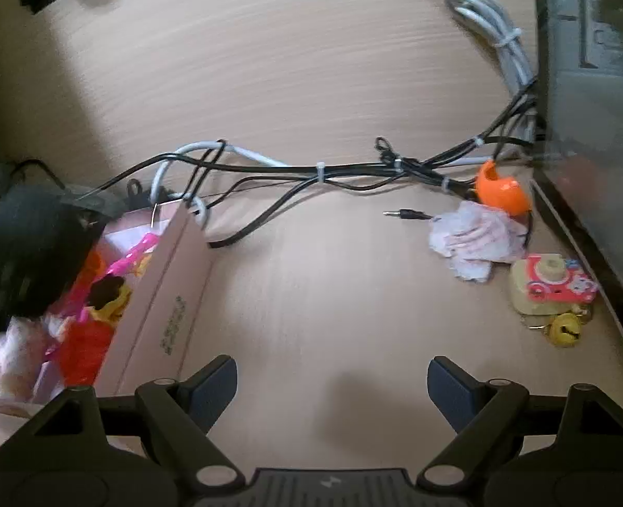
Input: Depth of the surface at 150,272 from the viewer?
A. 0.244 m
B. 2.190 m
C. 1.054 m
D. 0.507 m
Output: A
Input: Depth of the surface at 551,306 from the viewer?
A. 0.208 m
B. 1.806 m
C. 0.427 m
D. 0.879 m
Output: A
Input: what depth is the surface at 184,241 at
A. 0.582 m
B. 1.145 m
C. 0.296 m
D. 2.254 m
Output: C
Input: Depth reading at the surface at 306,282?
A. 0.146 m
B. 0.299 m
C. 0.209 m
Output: B
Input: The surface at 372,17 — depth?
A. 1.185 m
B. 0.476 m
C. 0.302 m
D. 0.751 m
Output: C
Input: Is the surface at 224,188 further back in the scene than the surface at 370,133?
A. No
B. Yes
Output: B
